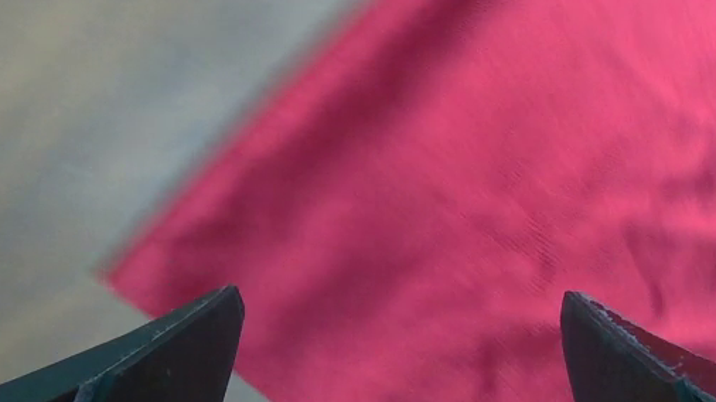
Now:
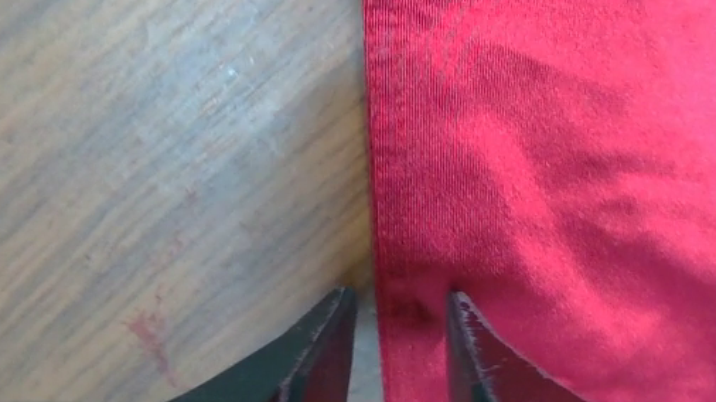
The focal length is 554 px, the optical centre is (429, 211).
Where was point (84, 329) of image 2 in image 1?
out of view
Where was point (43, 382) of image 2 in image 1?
out of view
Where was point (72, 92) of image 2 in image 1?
out of view
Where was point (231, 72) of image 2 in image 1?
out of view
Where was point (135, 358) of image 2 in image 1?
out of view
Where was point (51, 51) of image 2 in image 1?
out of view
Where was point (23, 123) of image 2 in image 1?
out of view
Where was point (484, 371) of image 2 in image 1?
on the gripper
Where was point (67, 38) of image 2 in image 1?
out of view
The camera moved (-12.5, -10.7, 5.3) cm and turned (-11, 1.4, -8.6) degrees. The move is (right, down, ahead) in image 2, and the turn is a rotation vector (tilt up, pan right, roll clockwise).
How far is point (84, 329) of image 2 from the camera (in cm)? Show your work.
In image 1: out of view, so can't triangulate
Depth: about 14.9 cm
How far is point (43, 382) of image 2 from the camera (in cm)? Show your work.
In image 1: out of view, so can't triangulate
Depth: about 15.4 cm
